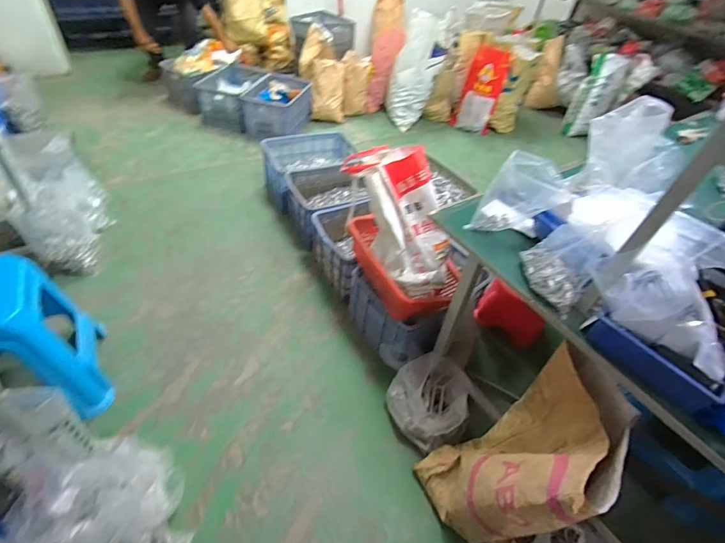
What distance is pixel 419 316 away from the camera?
136.2 cm

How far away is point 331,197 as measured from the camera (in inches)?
79.69

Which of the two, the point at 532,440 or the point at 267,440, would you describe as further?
the point at 267,440

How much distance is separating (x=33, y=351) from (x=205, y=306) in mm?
657

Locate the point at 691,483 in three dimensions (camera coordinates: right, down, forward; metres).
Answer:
(0.991, 0.638, 1.132)

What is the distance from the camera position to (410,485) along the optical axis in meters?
1.211

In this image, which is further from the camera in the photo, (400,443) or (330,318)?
(330,318)

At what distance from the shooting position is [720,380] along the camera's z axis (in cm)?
68.6

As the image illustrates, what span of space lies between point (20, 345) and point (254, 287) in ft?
2.740

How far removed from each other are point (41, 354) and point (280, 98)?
2.089 metres

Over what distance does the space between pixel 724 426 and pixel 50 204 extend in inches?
93.25

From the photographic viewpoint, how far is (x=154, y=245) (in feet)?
6.152

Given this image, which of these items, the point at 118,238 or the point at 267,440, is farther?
the point at 118,238

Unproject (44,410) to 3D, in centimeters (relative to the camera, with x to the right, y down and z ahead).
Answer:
(-77.7, 34.0, 93.3)

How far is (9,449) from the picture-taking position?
0.922 metres

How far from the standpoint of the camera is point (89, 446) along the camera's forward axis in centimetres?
110.9

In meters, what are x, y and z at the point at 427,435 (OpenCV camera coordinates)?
(0.215, 0.545, 1.254)

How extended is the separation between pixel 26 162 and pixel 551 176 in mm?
2150

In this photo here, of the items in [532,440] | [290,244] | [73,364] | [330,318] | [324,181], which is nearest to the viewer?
[532,440]

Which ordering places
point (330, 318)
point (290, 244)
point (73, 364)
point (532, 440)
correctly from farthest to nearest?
1. point (290, 244)
2. point (330, 318)
3. point (73, 364)
4. point (532, 440)

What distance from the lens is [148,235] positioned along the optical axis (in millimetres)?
1912

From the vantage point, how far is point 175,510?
1101mm

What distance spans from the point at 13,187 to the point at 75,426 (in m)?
1.104
